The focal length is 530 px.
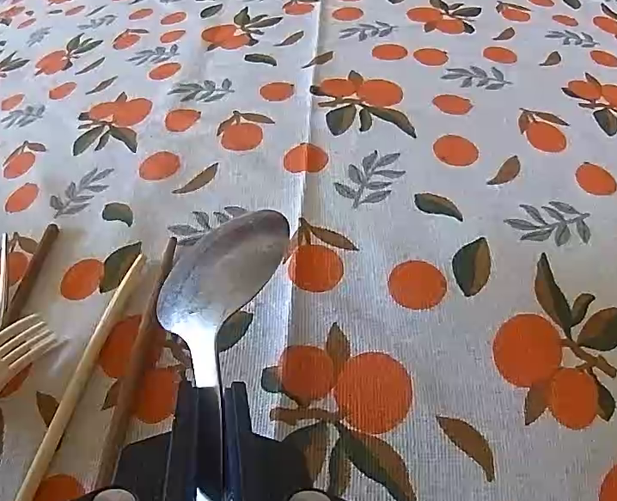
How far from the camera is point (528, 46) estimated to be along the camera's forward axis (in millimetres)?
291

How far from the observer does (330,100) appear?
265 mm

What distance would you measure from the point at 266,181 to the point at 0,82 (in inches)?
10.40

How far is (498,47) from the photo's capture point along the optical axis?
290 mm

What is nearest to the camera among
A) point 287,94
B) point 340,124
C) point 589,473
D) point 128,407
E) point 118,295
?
point 589,473

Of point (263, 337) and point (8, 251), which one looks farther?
point (8, 251)

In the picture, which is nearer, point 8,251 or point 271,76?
point 8,251

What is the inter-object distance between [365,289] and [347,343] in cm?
2.3

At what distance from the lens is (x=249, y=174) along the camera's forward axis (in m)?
0.232

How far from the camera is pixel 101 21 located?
0.387 metres

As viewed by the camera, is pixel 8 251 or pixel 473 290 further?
pixel 8 251

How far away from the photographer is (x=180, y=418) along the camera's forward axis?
10.0 centimetres

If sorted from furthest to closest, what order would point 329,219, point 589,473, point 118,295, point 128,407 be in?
point 329,219
point 118,295
point 128,407
point 589,473

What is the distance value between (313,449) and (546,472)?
72 millimetres

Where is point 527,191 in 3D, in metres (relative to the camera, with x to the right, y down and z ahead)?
(0.093, -0.025, 0.211)

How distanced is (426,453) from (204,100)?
0.704ft

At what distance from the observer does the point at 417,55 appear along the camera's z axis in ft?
0.950

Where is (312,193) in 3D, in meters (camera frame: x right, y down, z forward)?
(0.002, -0.024, 0.220)

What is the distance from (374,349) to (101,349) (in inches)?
3.77

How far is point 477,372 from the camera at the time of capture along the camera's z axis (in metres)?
0.161

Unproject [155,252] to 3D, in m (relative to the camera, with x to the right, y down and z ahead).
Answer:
(-0.061, 0.001, 0.207)

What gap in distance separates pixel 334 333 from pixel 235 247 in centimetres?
4.8

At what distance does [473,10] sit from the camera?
0.327 meters
